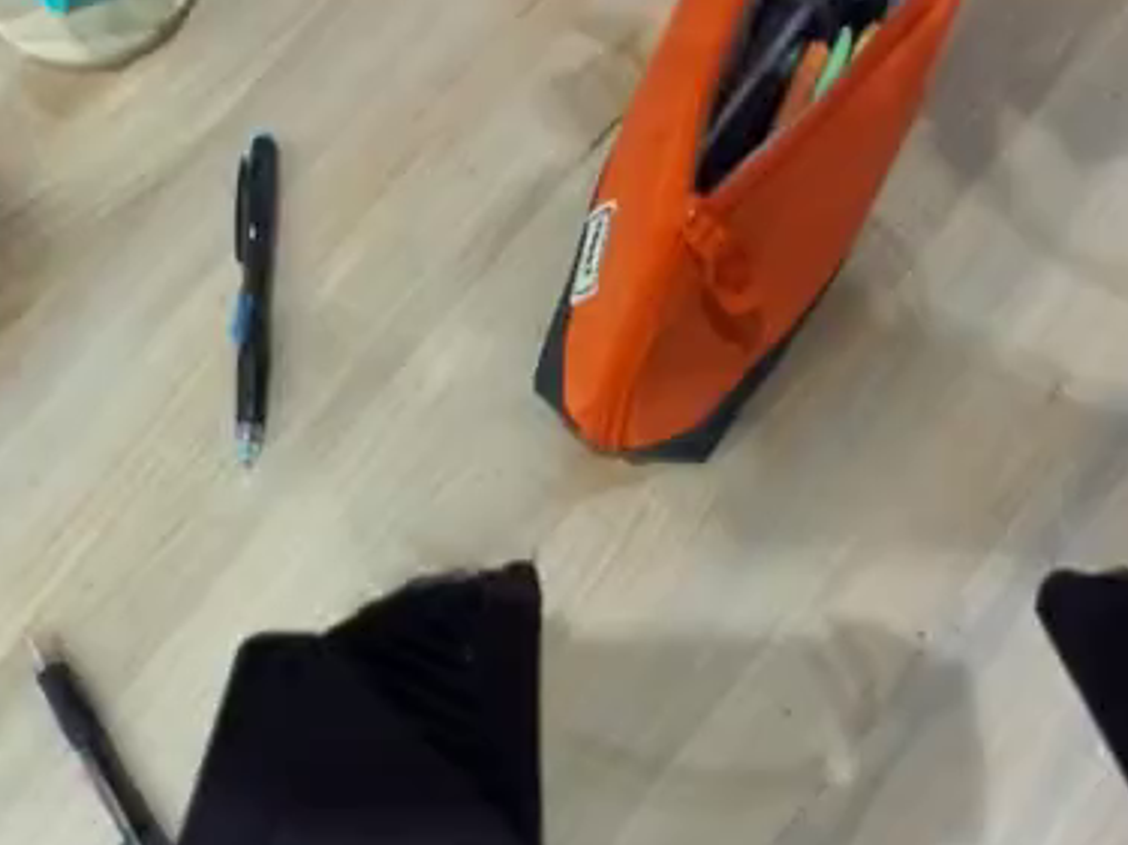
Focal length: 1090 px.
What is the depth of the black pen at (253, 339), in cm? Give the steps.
Actual size ≈ 14.0 cm
Opposite edges: (250, 464), (258, 137)
Size in the image = √((258 − 250)² + (464 − 137)²) = 327 px
Depth = focal length × actual size / size in the image = 1090 × 14.0 / 327 = 46.7 cm
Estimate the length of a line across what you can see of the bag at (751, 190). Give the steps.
Actual size ≈ 9.2 cm
Opposite edges: (623, 129), (851, 238)
Size in the image = √((851 − 623)² + (238 − 129)²) = 253 px
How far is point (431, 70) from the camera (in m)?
0.476
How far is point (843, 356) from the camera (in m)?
0.439
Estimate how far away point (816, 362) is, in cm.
43.9
